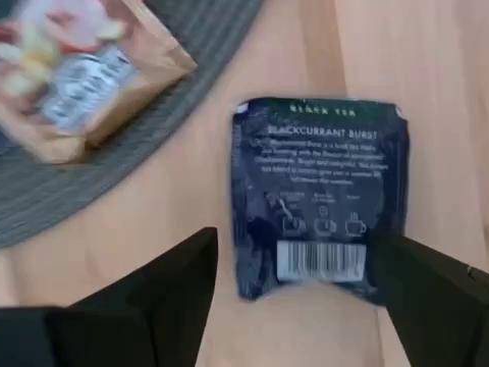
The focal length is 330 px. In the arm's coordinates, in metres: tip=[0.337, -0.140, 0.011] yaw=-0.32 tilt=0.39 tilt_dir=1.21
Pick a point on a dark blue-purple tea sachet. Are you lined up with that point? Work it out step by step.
Dark blue-purple tea sachet: pixel (321, 148)
Where the gripper would land: (296, 243)
Error right in the image: about 0.009 m
Error up in the image: about 0.033 m
Image right, in the arm's axes = (cos(yaw), sin(yaw)) = (cos(-0.32), sin(-0.32)) = (0.949, -0.315)
Image up, in the arm's axes = (-sin(yaw), cos(yaw)) = (0.315, 0.949)
Move = error right * image right + error up * image up = 0.009 * (0.949, -0.315) + 0.033 * (0.315, 0.949) = (0.019, 0.028) m
Target = tip + move = (0.337, -0.140) + (0.019, 0.028) = (0.356, -0.112) m
Length of the move = sqrt(0.019^2 + 0.028^2) = 0.034 m
Lined up (within 0.02 m)? 0.034 >= 0.02, so no
